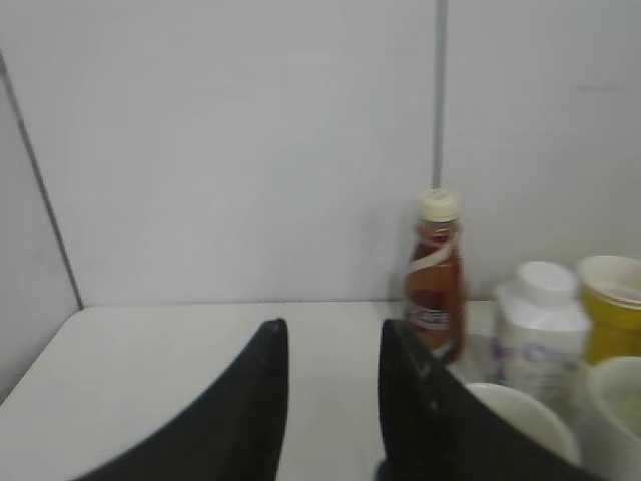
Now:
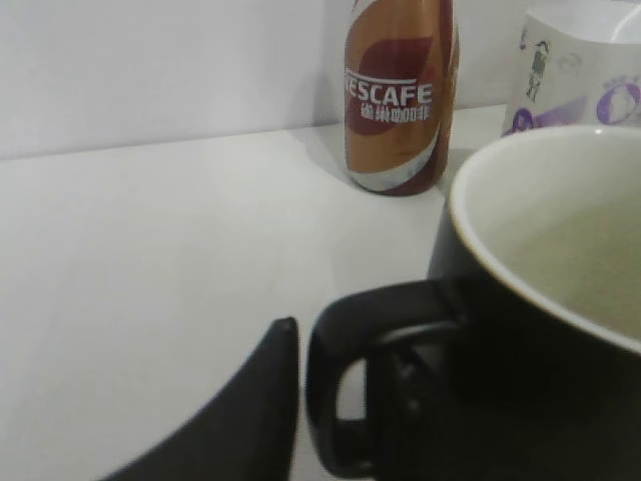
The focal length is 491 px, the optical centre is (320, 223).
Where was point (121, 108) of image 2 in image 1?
[274, 282]
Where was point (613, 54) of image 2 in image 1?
[529, 332]
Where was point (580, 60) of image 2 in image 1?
[515, 330]
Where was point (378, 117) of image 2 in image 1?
[419, 324]
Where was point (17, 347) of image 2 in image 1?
hidden
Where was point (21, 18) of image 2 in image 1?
[233, 237]
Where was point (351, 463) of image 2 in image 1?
moved
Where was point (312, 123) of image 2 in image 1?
[385, 299]
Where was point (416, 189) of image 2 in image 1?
[444, 362]
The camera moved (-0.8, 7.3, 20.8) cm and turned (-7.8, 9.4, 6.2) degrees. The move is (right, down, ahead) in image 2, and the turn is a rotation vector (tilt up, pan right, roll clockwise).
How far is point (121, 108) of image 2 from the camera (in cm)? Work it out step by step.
Match in image 1: (274, 282)
Lens distortion: small
With the camera's turn undone = (274, 282) rotated by (7.8, -9.4, -6.2) degrees = (195, 225)
Parallax in y = 225 - 108 = 117 px
Pixels from centre = 225 - 223 = 2 px
Depth = (focal length * move down - pixels from centre * move ahead) / parallax = (491 * 7.3 - 2 * 20.8) / 117 = (3584.3 - 41.6) / 117 = 3542.7 / 117 = 30.3 cm
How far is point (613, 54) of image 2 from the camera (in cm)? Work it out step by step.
Match in image 1: (529, 332)
Lens distortion: small
With the camera's turn undone = (529, 332) rotated by (7.8, -9.4, -6.2) degrees = (443, 242)
Parallax in y = 242 - 54 = 188 px
Pixels from centre = 242 - 223 = 19 px
Depth = (focal length * move down - pixels from centre * move ahead) / parallax = (491 * 7.3 - 19 * 20.8) / 188 = (3584.3 - 395.2) / 188 = 3189.1 / 188 = 17.0 cm
